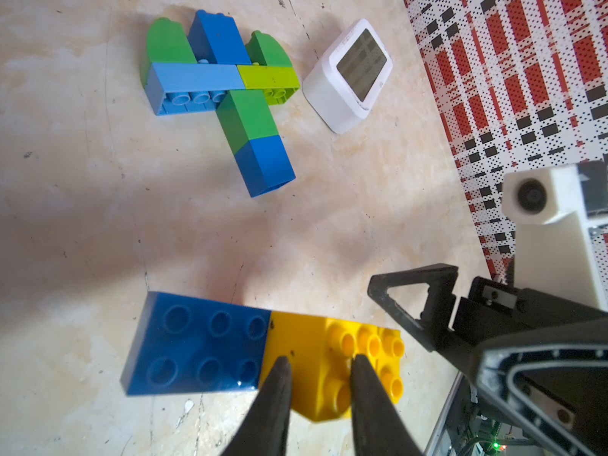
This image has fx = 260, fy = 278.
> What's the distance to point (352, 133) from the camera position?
The depth is 34.2 centimetres.
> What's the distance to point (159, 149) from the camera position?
The depth is 19.7 centimetres.
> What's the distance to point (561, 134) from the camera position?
The depth is 44.8 centimetres.
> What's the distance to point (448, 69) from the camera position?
The depth is 54.6 centimetres.
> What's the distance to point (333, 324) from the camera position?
The depth is 9.6 centimetres.
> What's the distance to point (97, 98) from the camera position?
The depth is 18.0 centimetres.
